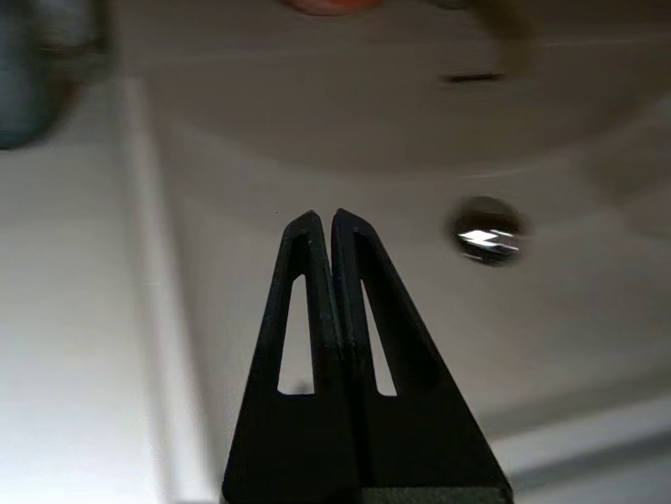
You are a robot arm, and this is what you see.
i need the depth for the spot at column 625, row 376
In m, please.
~0.437 meters
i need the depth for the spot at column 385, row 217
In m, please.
~0.504 meters
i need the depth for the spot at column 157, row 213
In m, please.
~0.313 meters
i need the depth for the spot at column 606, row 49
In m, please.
~0.534 meters
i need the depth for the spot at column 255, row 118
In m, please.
~0.464 meters
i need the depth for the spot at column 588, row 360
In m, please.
~0.443 meters
